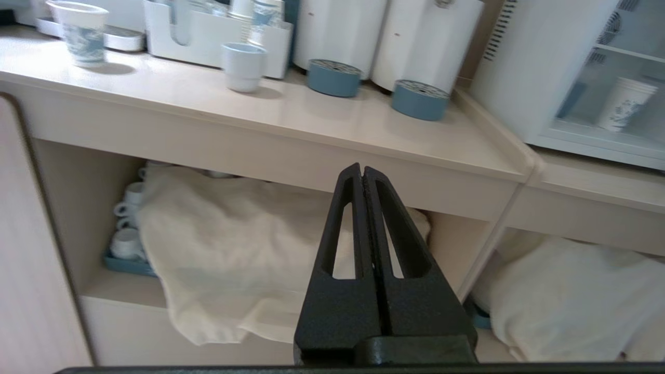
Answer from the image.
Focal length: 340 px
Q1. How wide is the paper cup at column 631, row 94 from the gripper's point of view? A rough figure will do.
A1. roughly 7 centimeters

